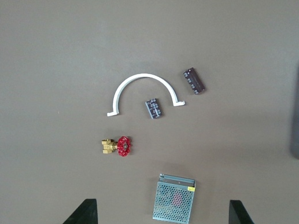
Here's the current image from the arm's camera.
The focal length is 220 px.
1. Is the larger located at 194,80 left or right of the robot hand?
Right, no doubt.
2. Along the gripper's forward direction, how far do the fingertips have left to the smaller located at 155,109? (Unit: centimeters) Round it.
40 centimeters along the approach axis.
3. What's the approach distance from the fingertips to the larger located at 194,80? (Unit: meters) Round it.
0.39 meters.
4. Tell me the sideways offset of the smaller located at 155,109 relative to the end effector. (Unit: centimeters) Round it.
4 centimeters left, roughly.
